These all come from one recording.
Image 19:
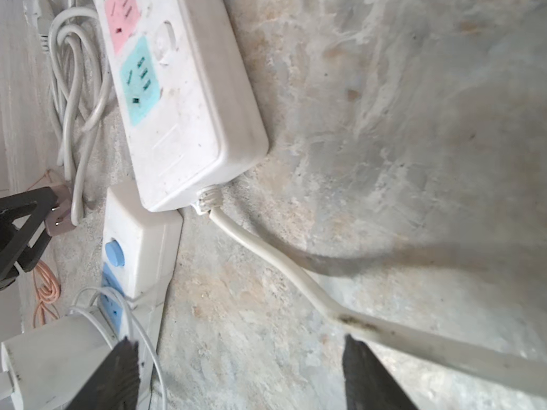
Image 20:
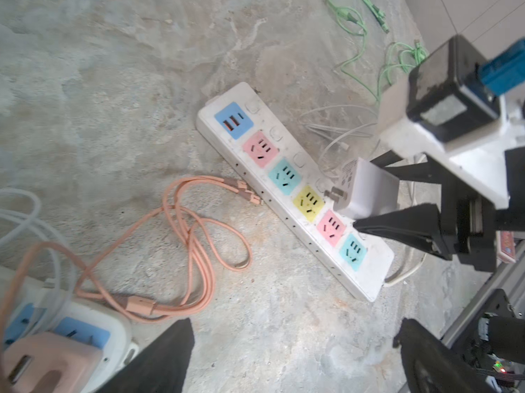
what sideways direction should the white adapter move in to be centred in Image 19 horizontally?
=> Right.
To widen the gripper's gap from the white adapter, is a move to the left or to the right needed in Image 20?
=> Left.
